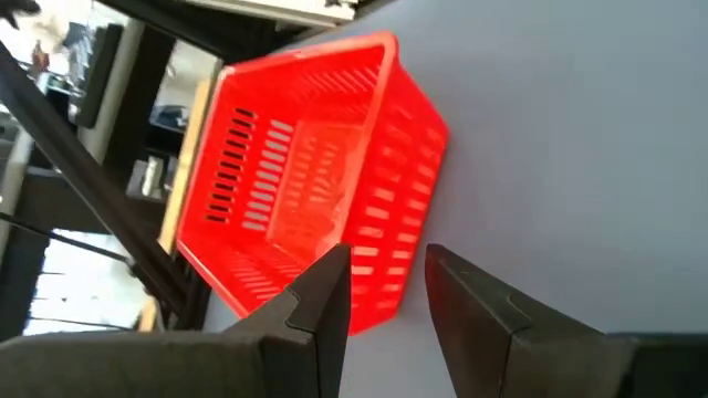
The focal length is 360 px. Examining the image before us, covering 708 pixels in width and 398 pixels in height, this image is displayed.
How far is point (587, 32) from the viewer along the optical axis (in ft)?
0.41

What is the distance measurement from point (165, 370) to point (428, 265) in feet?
0.26

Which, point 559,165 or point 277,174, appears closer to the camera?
point 559,165

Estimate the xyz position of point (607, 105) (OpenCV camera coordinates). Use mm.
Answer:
(83, -32, 118)

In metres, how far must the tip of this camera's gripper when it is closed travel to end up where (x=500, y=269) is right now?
0.05

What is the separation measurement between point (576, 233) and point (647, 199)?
0.02 metres

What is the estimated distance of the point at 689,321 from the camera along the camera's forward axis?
95 millimetres

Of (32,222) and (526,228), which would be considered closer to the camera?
(526,228)

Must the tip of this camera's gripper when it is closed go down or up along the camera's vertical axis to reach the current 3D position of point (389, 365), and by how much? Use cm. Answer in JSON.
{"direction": "down", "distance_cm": 5.5}

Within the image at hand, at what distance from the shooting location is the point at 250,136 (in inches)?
9.29

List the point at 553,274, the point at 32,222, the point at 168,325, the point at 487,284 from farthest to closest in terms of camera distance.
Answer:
the point at 32,222 → the point at 168,325 → the point at 553,274 → the point at 487,284

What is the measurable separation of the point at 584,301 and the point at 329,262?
84mm

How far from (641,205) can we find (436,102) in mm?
94

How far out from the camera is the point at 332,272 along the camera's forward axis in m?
0.08

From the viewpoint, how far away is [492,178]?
0.14 m

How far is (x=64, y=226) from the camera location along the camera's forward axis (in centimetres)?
55.9

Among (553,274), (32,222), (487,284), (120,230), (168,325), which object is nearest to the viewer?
(487,284)

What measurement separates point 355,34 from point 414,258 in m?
0.15

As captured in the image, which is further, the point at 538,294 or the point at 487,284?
the point at 538,294

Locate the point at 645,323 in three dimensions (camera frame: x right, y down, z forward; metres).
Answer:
(0.082, 0.034, 0.101)

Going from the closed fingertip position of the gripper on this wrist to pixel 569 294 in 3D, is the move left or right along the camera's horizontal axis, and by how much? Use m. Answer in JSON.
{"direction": "right", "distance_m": 0.059}

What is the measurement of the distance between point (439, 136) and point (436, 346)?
0.09 metres

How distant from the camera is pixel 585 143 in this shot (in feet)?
0.40

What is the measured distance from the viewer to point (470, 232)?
146mm

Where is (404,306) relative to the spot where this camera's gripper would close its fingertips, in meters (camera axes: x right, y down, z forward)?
(0.011, 0.028, 0.053)

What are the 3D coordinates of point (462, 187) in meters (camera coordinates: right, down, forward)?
(0.045, -0.007, 0.152)

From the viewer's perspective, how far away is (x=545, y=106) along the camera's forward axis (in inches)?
5.22
